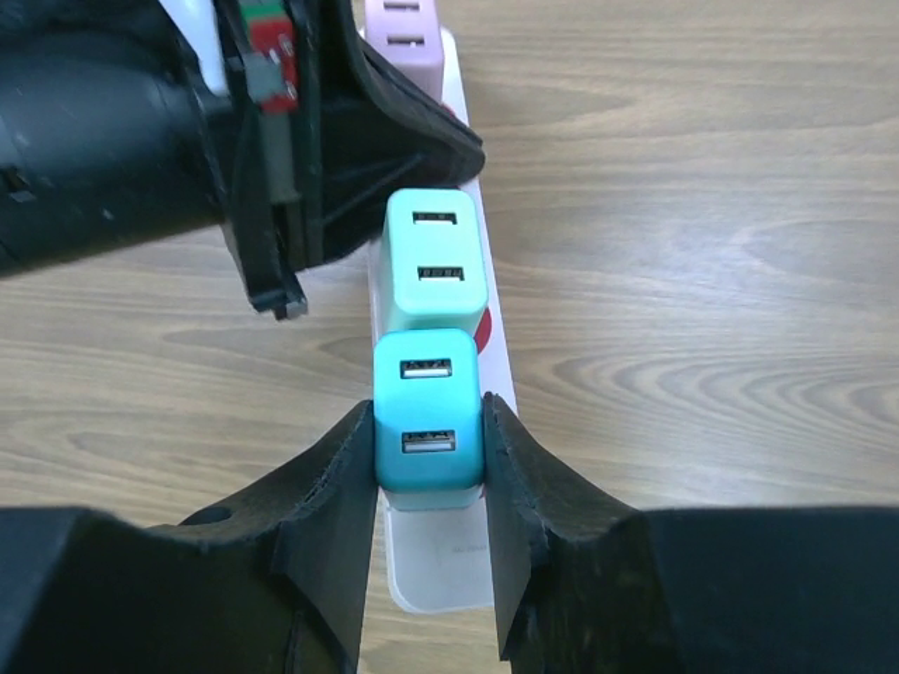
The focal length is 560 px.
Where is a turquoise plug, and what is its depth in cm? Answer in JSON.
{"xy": [426, 464], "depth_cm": 12.1}
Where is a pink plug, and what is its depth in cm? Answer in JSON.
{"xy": [405, 21], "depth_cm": 18.7}
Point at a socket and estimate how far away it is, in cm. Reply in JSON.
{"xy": [438, 562], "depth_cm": 16.0}
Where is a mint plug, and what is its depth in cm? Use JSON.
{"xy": [436, 260], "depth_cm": 12.2}
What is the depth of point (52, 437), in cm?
33.9
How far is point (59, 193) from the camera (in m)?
0.116
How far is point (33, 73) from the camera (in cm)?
10.9
